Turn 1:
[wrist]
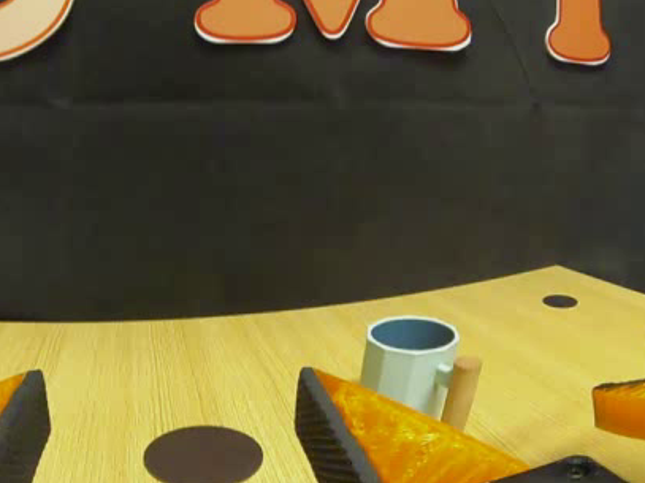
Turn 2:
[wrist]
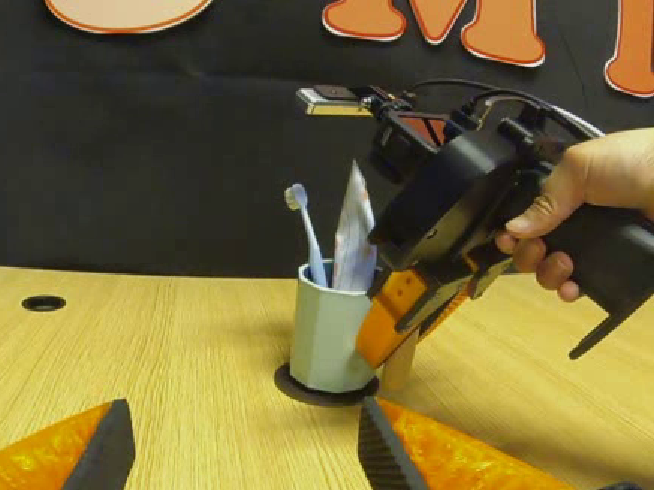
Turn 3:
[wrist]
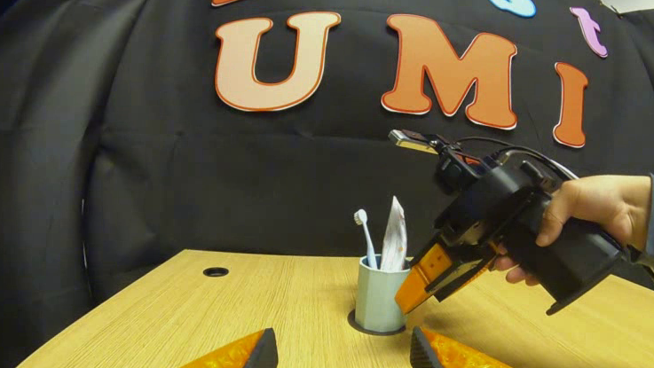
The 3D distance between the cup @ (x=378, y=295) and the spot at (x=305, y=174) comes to forty centimetres.
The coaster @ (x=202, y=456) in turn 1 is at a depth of thirty-seven centimetres.
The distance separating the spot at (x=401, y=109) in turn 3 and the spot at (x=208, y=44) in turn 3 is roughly fifty-five centimetres.
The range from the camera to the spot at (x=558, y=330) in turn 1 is sixty-two centimetres.
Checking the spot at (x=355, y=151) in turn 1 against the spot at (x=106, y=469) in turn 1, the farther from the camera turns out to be the spot at (x=355, y=151) in turn 1.
